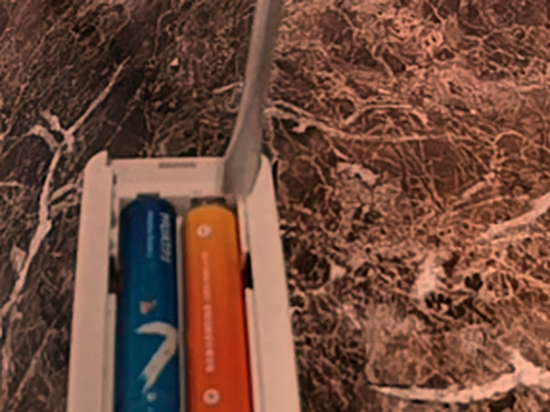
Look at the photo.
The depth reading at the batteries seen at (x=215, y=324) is 4.0 in.
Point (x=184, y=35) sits 11.5 in from the camera.
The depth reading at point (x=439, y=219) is 8.5 in.
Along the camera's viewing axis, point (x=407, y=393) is 7.7 in out.
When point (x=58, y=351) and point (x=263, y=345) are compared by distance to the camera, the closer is point (x=263, y=345).
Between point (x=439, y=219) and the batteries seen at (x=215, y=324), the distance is 5.2 in.
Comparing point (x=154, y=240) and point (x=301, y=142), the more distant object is point (x=301, y=142).
